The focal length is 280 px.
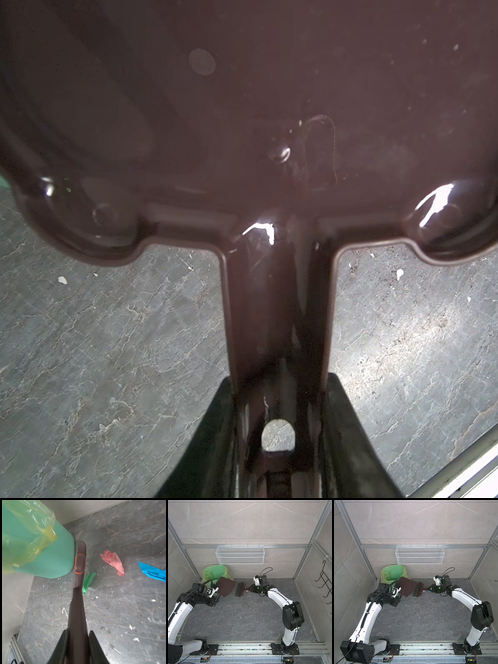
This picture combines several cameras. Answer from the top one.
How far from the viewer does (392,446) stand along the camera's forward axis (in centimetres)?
30.1

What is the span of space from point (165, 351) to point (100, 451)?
4.22 inches

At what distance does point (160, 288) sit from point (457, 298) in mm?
351

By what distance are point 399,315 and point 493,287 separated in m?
0.127

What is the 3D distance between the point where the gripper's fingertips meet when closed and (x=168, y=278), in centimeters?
25.0

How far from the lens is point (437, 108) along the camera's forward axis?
6.5cm

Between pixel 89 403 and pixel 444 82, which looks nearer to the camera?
pixel 444 82

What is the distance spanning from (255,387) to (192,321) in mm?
252

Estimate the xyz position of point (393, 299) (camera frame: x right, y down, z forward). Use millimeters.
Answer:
(173, 55, 316)

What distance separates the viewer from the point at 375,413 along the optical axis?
0.304 metres

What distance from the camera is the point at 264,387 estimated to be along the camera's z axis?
79 mm

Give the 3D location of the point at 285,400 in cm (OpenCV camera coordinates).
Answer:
(1.0, 3.9, 7.8)

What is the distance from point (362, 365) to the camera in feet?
1.016

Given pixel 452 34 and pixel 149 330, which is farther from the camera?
pixel 149 330

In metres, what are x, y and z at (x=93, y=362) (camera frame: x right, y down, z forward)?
(-0.161, 0.111, 0.319)

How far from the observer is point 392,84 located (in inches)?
2.54

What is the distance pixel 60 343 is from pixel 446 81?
1.242 feet

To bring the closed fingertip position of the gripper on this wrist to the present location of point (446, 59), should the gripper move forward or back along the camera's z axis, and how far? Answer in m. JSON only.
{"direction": "back", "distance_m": 0.035}

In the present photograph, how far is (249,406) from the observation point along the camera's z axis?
3.02 inches

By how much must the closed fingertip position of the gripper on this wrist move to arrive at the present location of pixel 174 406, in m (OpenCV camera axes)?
(-0.086, 0.108, 0.216)

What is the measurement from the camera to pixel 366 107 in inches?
2.64

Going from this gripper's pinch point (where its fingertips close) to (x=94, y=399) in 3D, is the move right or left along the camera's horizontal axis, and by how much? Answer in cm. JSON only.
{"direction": "left", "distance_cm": 16.7}

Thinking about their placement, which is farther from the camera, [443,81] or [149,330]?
[149,330]

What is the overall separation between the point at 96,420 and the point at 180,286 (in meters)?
0.149

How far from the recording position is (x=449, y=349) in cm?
30.8
